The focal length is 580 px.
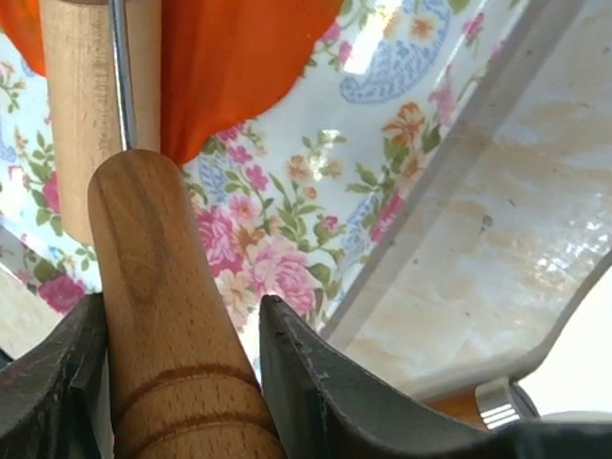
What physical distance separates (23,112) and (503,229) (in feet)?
0.699

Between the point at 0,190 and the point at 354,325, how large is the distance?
19.8 centimetres

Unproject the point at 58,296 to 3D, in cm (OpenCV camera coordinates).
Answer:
(-12.9, 3.5, 28.8)

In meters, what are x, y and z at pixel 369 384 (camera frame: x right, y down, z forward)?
(0.009, 0.024, 0.092)

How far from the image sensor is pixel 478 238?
20.1 centimetres

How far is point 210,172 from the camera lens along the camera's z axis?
22.9cm

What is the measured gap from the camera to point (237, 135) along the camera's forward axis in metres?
0.218

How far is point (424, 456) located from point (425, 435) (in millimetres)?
24

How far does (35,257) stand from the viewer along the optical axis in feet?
0.968

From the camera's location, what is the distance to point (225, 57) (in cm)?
20.5

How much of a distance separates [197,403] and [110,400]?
0.066 feet

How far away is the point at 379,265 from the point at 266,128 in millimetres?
65

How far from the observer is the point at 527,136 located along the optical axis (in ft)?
0.600

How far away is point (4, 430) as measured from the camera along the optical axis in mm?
60

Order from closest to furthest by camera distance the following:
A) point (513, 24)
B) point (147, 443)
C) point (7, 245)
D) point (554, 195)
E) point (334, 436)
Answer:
1. point (334, 436)
2. point (147, 443)
3. point (513, 24)
4. point (554, 195)
5. point (7, 245)

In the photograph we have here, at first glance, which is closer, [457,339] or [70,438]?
[70,438]

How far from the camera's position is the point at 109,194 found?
144 millimetres

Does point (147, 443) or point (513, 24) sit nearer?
point (147, 443)

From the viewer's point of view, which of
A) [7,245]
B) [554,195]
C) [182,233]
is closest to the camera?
[182,233]

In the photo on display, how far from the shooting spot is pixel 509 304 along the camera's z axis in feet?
0.676

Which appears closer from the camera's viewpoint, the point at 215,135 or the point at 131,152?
the point at 131,152

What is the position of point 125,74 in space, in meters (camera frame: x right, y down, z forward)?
(-0.057, -0.049, 0.176)

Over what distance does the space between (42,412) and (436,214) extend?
15.6 cm
